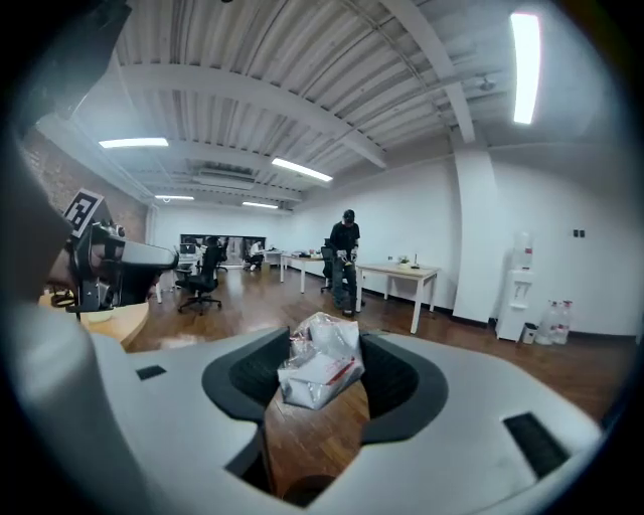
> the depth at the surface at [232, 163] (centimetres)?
271.7 cm
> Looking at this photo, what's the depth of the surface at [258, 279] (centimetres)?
456.1 cm
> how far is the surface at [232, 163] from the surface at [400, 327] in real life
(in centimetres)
421.2 cm
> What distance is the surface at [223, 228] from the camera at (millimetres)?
5329 mm
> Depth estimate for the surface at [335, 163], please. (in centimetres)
337.9 cm
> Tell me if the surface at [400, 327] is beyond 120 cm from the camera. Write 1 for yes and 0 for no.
1
